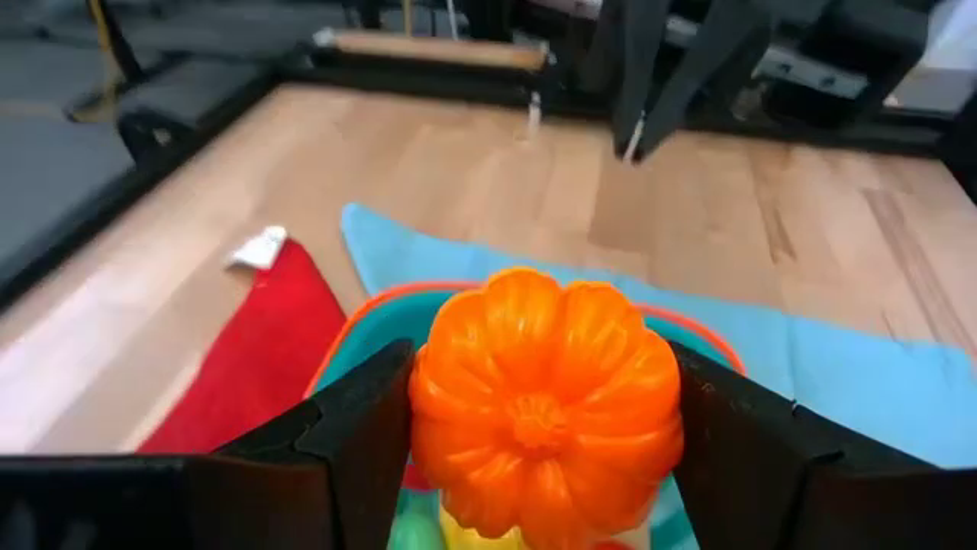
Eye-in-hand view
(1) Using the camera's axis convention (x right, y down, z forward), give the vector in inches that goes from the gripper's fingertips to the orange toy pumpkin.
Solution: (0.0, 0.3, -1.1)
